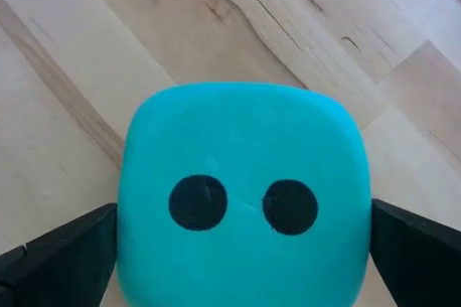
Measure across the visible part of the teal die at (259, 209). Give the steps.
True span ~ 7.8 cm
Edge pixels: (119, 204), (369, 214)
Apparent span = sqrt((369 - 119)**2 + (214 - 204)**2) = 250 px
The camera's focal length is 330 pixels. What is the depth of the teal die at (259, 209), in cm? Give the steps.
Depth = focal length * true span / apparent span = 330 * 7.8 / 250 = 10.3 cm
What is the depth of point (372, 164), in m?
0.184
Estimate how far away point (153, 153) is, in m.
0.102
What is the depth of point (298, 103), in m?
0.106
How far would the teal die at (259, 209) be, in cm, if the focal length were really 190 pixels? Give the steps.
Depth = focal length * true span / apparent span = 190 * 7.8 / 250 = 5.9 cm
